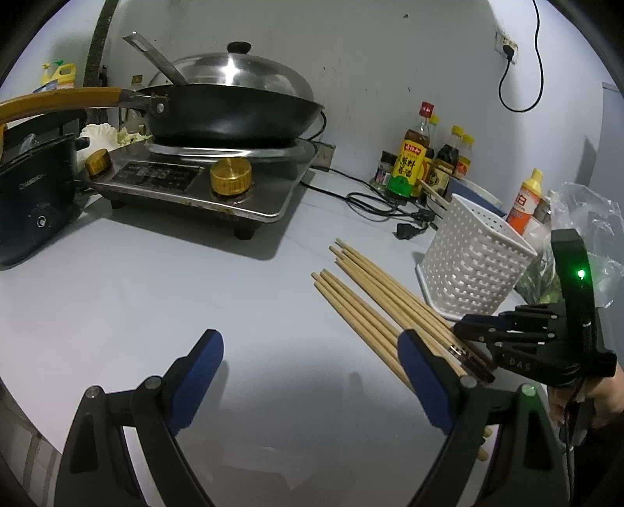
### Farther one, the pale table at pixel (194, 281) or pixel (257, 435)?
the pale table at pixel (194, 281)

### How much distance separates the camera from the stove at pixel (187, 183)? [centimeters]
about 21.5 centimeters

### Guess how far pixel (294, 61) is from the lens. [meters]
about 0.454 meters

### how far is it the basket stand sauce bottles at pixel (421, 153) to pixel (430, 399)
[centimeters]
about 53.1 centimeters

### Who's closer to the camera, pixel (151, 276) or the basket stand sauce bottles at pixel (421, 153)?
pixel (151, 276)

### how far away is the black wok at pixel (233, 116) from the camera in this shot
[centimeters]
about 23.3 centimeters

